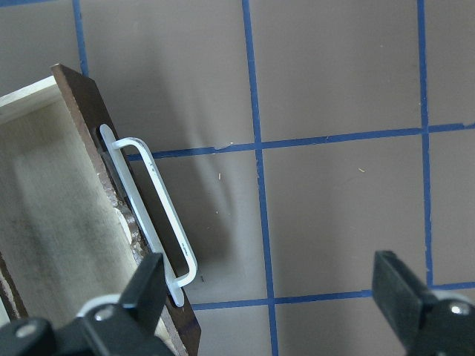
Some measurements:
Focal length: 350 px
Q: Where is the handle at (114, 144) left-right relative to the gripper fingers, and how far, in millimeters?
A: 145 millimeters to the left
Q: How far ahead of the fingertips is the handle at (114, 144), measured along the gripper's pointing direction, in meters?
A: ~0.195 meters
